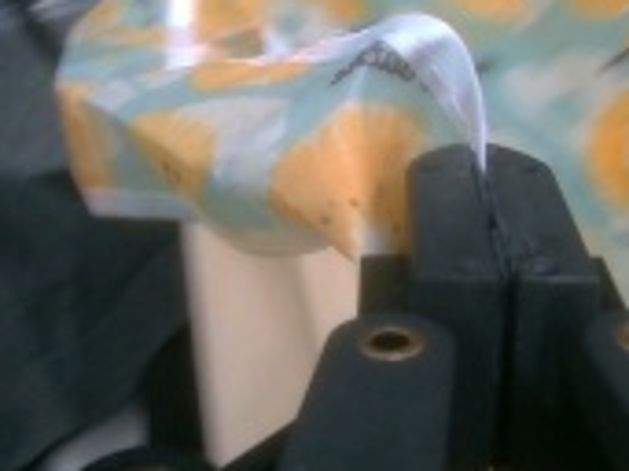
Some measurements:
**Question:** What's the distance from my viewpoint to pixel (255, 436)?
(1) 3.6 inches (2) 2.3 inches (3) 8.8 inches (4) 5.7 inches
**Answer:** (3)

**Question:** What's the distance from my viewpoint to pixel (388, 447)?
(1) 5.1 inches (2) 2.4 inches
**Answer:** (2)

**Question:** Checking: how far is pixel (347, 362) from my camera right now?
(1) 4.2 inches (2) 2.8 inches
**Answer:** (2)

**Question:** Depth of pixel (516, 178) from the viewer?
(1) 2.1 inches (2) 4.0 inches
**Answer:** (2)

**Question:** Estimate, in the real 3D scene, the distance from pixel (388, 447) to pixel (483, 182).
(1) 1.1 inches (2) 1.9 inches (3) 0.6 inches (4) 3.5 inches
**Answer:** (2)

